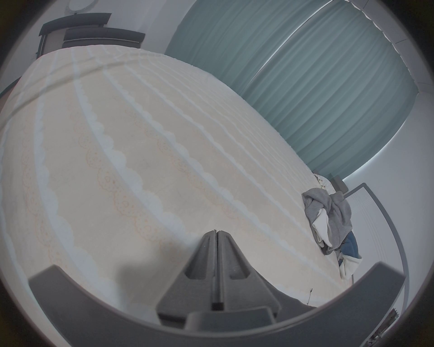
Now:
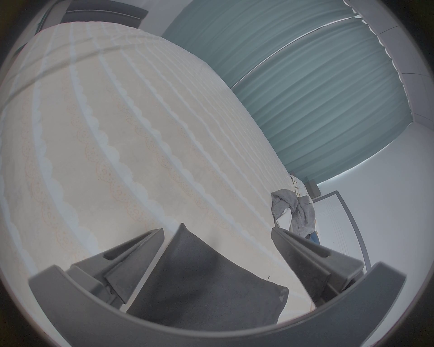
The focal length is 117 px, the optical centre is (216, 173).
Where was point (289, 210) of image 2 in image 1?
[324, 210]
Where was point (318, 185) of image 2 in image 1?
[343, 180]
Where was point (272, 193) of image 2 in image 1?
[303, 194]
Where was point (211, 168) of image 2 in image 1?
[236, 170]
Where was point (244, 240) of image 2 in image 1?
[284, 252]
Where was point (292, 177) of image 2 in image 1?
[317, 175]
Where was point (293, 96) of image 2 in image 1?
[302, 91]
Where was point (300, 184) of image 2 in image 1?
[326, 182]
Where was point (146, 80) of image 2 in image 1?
[154, 88]
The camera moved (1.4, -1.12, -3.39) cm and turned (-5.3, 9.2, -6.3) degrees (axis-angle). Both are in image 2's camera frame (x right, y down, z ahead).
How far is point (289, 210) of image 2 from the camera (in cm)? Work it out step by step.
Match in image 1: (324, 210)
Lens distortion: too large to triangulate
Depth: about 37.8 cm
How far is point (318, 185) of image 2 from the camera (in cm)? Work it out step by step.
Match in image 1: (343, 180)
Lens distortion: too large to triangulate
Depth: about 132.3 cm
